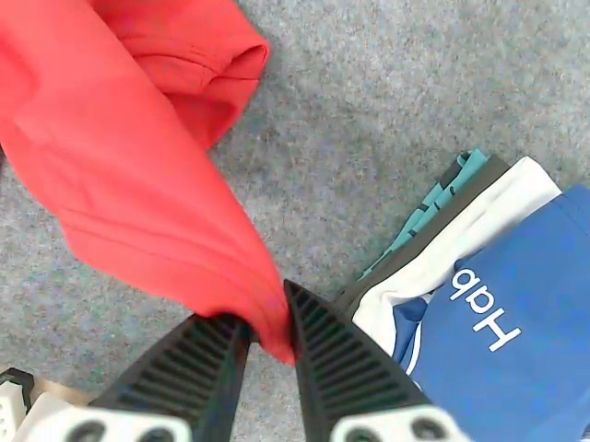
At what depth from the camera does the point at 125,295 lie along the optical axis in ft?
0.853

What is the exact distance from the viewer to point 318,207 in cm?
27.3

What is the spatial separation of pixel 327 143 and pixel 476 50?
115 millimetres

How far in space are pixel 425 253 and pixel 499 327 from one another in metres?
0.057

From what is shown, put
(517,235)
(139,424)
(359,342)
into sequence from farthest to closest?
1. (517,235)
2. (359,342)
3. (139,424)

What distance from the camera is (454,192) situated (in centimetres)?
27.4

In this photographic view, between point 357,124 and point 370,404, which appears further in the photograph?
point 357,124

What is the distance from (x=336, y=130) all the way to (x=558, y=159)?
6.63 inches

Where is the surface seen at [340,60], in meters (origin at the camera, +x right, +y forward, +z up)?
(0.022, 0.255, 0.099)

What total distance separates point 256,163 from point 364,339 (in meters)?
0.174

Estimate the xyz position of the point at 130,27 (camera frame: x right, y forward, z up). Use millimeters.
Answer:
(-86, 206, 96)

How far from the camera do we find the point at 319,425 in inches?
3.12

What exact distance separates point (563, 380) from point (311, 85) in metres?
0.221

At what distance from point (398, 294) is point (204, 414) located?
7.45 inches

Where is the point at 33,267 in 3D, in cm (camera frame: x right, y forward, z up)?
(-15.9, 24.6, -2.7)

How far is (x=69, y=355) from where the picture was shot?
0.260 meters

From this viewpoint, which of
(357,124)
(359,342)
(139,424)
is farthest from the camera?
(357,124)

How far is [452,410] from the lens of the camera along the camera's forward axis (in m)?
0.232

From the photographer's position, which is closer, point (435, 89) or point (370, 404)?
point (370, 404)

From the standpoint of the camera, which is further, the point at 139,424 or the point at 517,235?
the point at 517,235

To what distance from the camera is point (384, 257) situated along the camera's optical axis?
0.908 ft

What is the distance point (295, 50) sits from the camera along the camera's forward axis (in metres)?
0.249

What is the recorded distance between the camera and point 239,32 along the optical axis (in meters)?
0.217
